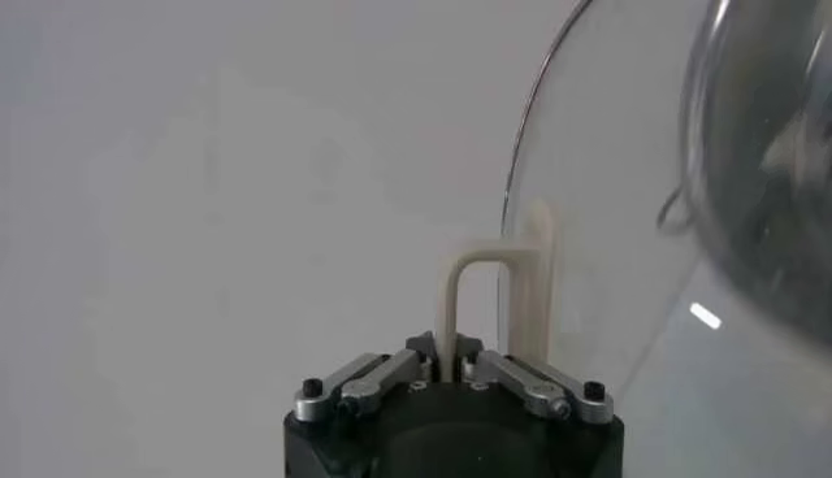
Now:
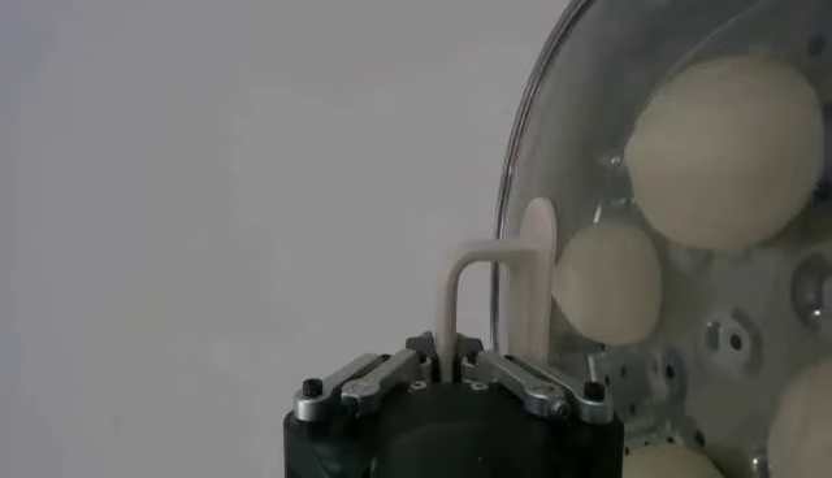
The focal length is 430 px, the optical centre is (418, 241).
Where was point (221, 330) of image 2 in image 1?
[337, 81]
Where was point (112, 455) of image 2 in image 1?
[206, 201]
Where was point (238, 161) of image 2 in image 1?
out of view
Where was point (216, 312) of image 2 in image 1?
[336, 58]
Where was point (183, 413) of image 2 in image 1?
[281, 170]
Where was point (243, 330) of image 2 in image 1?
[361, 86]
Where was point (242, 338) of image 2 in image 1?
[357, 95]
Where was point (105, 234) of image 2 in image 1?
out of view
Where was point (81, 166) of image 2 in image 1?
out of view
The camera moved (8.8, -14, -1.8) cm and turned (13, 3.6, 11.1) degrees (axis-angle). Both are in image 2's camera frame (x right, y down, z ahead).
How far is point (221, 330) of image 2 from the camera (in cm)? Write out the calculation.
Same point in image 1: (337, 81)
Lens distortion: small
With the camera's turn undone = (337, 81) rotated by (-13, -3.6, -11.1) degrees = (294, 203)
Shift in y = 203 - 330 = -127 px
Pixels from centre = 203 - 241 = -38 px
Depth = (focal length × move down - pixels from centre × move ahead) / shift = (430 × (-14) - (-38) × (-1.8)) / (-127) = (-6020 - 68.4) / (-127) = -6088.4 / (-127) = 47.9 cm
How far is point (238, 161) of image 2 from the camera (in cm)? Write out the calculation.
Same point in image 1: out of view, so can't triangulate
Depth ≈ 42.1 cm
